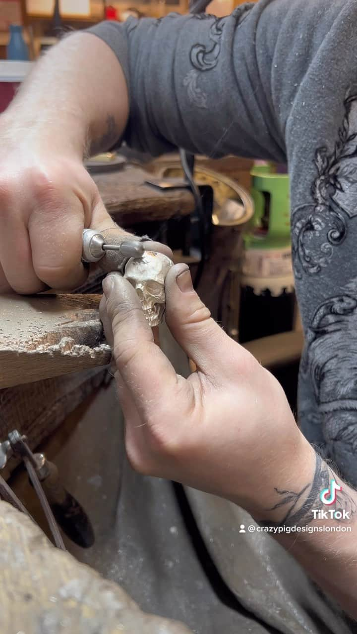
(1) The rotary tool handpiece at (101, 246) — how wide is it in reality? Tell me briefly.
Solution: The real width of the rotary tool handpiece at (101, 246) is roughly 1.5 cm.
(2) longest dimension the metal skull at (149, 283)
Tell me briefly.
Solution: The physical length of the metal skull at (149, 283) comes to roughly 4.1 cm.
